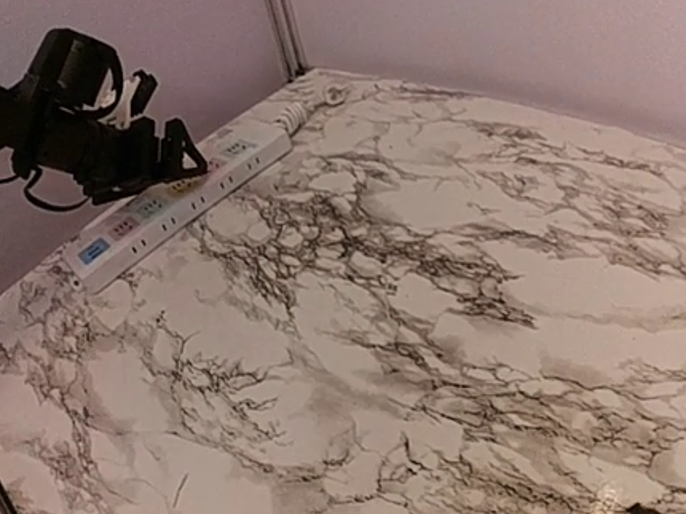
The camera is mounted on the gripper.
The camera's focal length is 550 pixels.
At what distance from the camera does the spot at pixel (605, 179) appear? (Unit: inches) Format: JSON -> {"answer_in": 20.4}
Where along the depth axis is the spot at pixel (291, 163), counting from the camera? (Unit: inches) Format: JSON -> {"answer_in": 26.0}
Which is nearest the camera out of the spot at pixel (583, 419) and the spot at pixel (182, 436)? Format: JSON -> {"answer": "spot at pixel (583, 419)"}
Please compute the straight-line distance between the spot at pixel (182, 436) and the spot at pixel (583, 419). (Unit: inches) Format: JSON -> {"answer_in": 11.7}
Please report the distance between the lens and the spot at pixel (276, 201). (Unit: inches) Format: JSON -> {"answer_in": 23.8}
For this image, is the camera closer to the spot at pixel (415, 219) or not, when compared with the spot at pixel (364, 155)? Format: JSON -> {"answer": true}
Any idea how far the spot at pixel (291, 163) is from the spot at pixel (415, 219)? (Unit: inches) Format: JSON -> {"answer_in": 7.9}
Next, the distance between the spot at pixel (364, 155) and the spot at pixel (605, 179). (Unit: inches) Format: JSON -> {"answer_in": 10.8}
